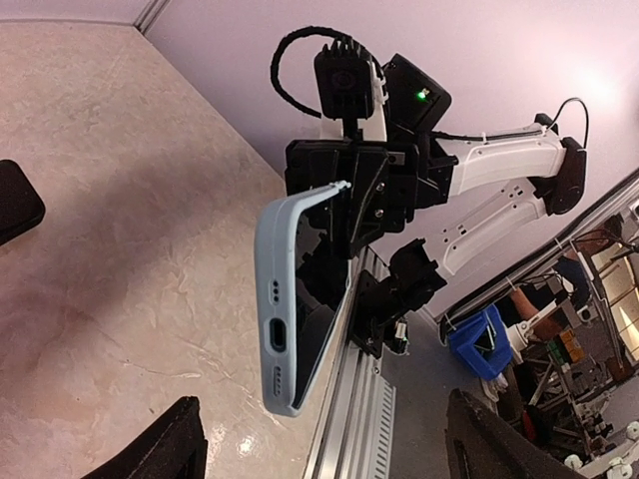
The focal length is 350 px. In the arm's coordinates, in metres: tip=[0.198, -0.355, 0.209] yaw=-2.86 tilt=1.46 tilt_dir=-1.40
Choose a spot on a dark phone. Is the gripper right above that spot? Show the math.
Dark phone: pixel (21, 204)
Spot straight below the gripper: below the image
Offset right in the image ≈ -0.181 m
Offset up in the image ≈ 0.158 m
Image right, in the arm's axes = (cos(yaw), sin(yaw)) = (cos(-2.86), sin(-2.86)) = (-0.961, -0.278)
Image up, in the arm's axes = (-sin(yaw), cos(yaw)) = (0.278, -0.961)
Move = offset right × image right + offset up × image up = -0.181 × (-0.961, -0.278) + 0.158 × (0.278, -0.961) = (0.218, -0.102) m
Target = tip + move = (0.198, -0.355) + (0.218, -0.102) = (0.416, -0.457) m
Length of the move = √(0.218² + (-0.102)²) = 0.241 m
Lined up (within 0.02 m)? 0.241 ≥ 0.02, so no
